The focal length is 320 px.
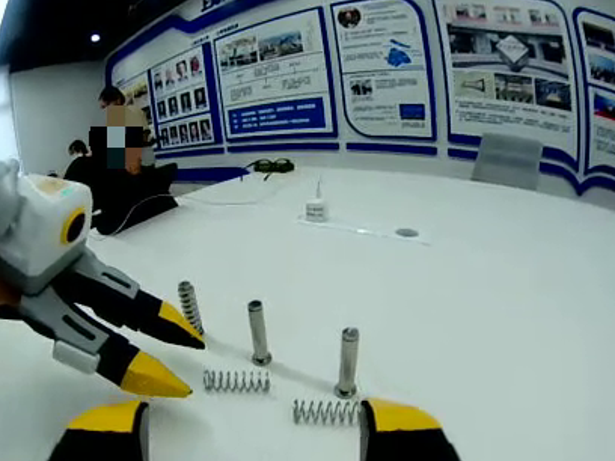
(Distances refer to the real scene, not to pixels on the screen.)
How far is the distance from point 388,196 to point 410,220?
0.18 m

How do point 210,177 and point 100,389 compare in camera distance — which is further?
point 210,177

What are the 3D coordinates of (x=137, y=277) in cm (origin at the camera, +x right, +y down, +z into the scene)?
(-24.4, 6.7, 40.7)

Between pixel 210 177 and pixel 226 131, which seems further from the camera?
pixel 210 177

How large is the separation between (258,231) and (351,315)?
0.976 ft

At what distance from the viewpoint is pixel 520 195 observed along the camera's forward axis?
787mm

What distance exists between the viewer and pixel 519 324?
267 millimetres

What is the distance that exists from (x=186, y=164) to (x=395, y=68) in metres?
2.54

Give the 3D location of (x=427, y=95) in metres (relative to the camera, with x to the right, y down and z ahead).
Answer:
(0.837, -0.912, 1.909)

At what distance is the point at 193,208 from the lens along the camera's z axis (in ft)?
2.50

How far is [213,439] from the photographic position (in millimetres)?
171

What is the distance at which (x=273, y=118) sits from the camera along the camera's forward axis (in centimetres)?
261.3

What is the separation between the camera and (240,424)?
0.610 ft

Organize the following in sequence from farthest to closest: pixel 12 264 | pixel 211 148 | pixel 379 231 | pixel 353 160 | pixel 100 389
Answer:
1. pixel 211 148
2. pixel 353 160
3. pixel 379 231
4. pixel 100 389
5. pixel 12 264

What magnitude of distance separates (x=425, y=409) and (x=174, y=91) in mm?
3711

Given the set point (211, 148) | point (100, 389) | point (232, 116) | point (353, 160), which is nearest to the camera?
point (100, 389)

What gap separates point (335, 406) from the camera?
0.20 meters

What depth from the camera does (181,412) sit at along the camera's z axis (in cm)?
19.2

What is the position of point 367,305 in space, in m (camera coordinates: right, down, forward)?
(0.065, 0.078, 0.326)

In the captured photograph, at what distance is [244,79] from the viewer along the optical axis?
2.61m

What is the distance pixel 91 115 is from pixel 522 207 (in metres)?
5.14

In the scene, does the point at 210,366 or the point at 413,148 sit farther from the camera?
the point at 413,148

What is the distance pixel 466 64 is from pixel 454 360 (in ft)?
6.88
